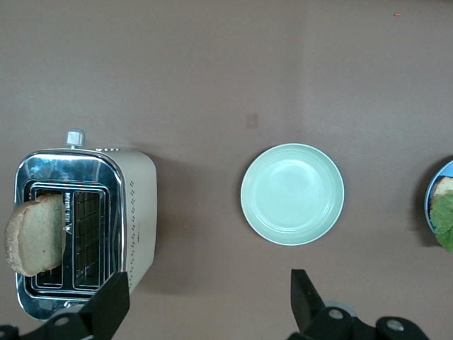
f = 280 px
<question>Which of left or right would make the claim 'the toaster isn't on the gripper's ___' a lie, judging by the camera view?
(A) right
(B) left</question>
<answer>(B) left</answer>
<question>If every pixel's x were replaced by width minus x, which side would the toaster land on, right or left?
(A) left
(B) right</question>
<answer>(B) right</answer>
